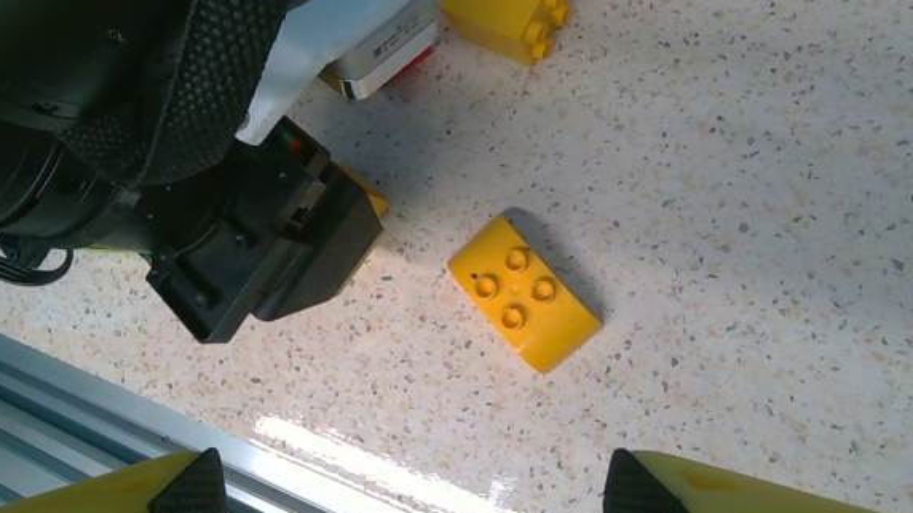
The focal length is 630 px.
Q1. Would the four-stud yellow lego at pixel (525, 293) need to move right to be level horizontally with the gripper, the gripper staying put?
A1. no

Q2. Toward which side of the picture must the smaller yellow lego at pixel (506, 2) be pushed to come into line with the gripper?
A2. left

Q3. With respect to the image's vertical axis, is the four-stud yellow lego at pixel (525, 293) displaced down or up from the smaller yellow lego at pixel (506, 2)?
A3. down

Q4. Does pushing the gripper 7 centimetres ahead make its fingertips overshoot the four-stud yellow lego at pixel (525, 293)?
A4. no

Q5. Does forward motion of 50 centimetres put the gripper's fingertips on the near side of the point level with the smaller yellow lego at pixel (506, 2)?
A5. no

